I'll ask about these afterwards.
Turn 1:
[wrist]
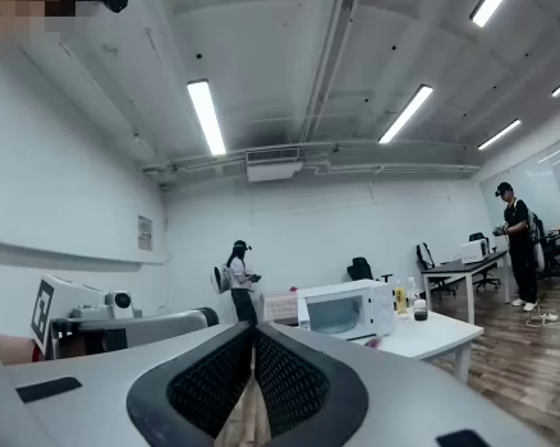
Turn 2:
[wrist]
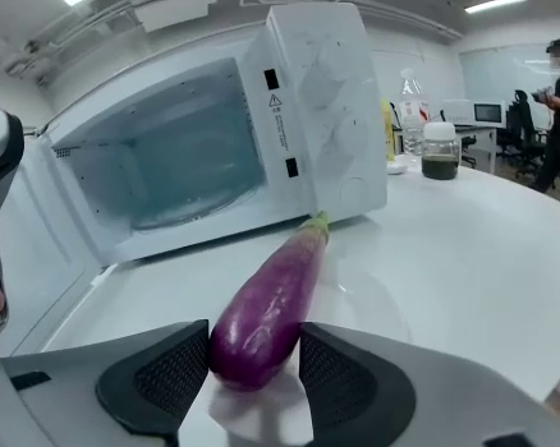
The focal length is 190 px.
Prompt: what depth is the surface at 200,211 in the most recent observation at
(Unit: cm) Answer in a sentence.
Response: Its depth is about 28 cm.

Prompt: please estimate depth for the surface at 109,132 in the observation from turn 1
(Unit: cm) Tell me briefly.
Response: 176 cm, roughly.

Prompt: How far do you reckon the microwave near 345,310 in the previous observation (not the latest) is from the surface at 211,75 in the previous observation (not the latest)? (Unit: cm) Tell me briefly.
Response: About 266 cm.

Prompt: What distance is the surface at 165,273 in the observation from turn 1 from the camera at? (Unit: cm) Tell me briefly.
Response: 311 cm or so.

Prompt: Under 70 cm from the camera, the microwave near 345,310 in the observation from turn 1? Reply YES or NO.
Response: NO

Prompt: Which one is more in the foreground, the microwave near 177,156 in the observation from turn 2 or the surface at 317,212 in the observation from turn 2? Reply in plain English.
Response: The surface at 317,212 in the observation from turn 2, by the look of it.

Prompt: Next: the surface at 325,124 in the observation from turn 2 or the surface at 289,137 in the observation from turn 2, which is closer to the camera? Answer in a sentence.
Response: The surface at 325,124 in the observation from turn 2 sits closer.

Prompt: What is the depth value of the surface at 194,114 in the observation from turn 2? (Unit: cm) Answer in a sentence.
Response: The camera is 38 cm from the surface at 194,114 in the observation from turn 2.

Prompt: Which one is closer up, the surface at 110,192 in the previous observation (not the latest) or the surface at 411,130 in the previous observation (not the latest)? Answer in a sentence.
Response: The surface at 110,192 in the previous observation (not the latest) is closer.

